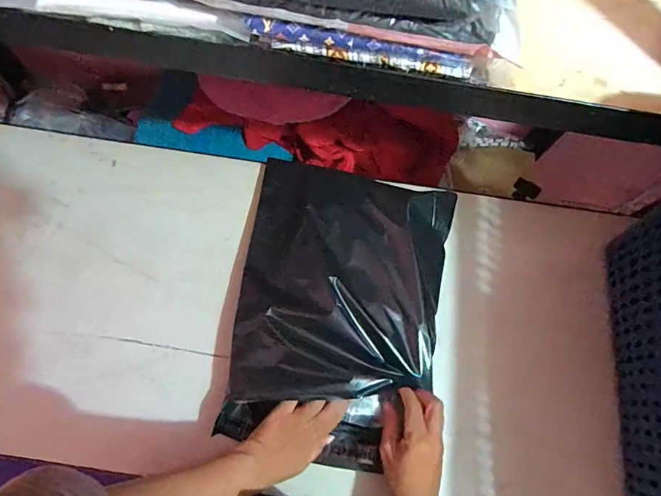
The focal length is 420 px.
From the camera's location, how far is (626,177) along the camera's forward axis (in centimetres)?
101.3

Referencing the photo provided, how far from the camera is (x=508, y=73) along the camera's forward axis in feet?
1.682

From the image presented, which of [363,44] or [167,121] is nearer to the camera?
[363,44]

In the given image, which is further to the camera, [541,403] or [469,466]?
[541,403]

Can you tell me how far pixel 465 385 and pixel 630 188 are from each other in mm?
759

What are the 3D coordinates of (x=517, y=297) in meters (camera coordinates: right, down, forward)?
(0.318, 0.085, 0.725)

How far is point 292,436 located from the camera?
0.476 m

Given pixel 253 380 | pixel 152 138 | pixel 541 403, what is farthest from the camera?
pixel 152 138

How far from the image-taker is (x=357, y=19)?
41.0 cm

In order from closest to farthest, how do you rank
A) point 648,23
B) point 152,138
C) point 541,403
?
1. point 648,23
2. point 541,403
3. point 152,138

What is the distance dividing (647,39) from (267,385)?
0.649 meters

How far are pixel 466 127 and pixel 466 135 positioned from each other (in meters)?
0.023

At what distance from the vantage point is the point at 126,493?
363 mm

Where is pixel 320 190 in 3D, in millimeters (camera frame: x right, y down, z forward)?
(-14, -79, 580)

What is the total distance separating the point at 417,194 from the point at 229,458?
15.87 inches

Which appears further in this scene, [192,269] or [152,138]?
[152,138]

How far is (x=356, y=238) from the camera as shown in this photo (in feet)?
1.874

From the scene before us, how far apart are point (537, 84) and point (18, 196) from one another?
2.359 feet

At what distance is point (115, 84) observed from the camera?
3.878 ft

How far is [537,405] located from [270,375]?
0.427m

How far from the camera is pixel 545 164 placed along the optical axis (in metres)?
1.120

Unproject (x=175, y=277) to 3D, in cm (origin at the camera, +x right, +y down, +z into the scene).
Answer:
(-23.0, 4.5, 62.3)

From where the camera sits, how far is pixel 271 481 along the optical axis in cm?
46.8
